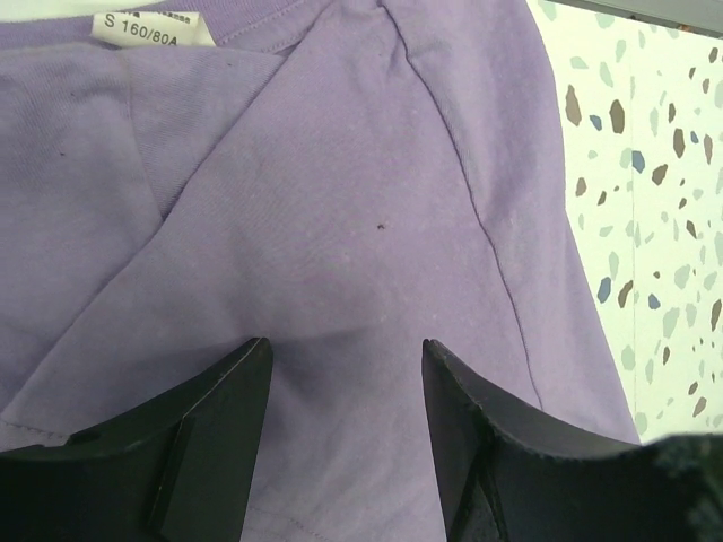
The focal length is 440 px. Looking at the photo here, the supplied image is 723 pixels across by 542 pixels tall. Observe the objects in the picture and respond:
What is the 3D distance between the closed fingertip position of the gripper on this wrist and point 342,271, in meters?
0.028

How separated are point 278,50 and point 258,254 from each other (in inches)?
2.75

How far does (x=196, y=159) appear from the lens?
13.5 centimetres

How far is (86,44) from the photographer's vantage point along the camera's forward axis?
4.70 inches

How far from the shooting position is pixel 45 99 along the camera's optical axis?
115 millimetres

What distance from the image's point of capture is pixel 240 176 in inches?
5.39

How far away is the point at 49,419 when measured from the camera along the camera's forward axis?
0.119 metres

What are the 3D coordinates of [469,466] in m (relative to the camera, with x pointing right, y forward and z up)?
(0.019, 0.084, -0.037)

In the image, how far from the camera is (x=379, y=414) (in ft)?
0.566

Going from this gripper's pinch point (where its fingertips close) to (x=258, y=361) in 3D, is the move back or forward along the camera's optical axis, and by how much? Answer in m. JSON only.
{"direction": "back", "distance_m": 0.020}

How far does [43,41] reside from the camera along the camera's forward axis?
0.383ft

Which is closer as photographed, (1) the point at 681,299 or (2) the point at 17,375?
(2) the point at 17,375

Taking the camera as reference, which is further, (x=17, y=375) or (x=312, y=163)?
(x=312, y=163)

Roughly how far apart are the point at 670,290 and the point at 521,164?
0.173 m

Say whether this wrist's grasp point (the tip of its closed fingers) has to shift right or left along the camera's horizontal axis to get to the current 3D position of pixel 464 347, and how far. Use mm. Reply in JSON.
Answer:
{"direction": "right", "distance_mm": 51}

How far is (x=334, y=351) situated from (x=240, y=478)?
0.058 m

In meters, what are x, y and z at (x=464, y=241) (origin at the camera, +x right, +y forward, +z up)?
(0.042, 0.192, 0.015)

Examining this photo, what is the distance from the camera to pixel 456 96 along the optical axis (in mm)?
182

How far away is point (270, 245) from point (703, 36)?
329 mm

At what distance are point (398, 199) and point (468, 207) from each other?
38mm

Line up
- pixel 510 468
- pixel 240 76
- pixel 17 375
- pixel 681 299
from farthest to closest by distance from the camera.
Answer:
pixel 681 299 > pixel 240 76 > pixel 17 375 > pixel 510 468

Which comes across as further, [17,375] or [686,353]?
[686,353]

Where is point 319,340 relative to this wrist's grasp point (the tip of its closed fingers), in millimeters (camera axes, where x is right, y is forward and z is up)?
(-9, 9, 1)

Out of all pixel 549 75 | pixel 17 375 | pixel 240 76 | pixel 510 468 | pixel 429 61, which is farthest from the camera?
pixel 549 75

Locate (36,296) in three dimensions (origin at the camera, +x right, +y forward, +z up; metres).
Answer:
(-0.091, 0.119, -0.006)

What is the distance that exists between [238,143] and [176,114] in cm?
1.9

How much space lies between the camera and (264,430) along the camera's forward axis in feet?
0.495
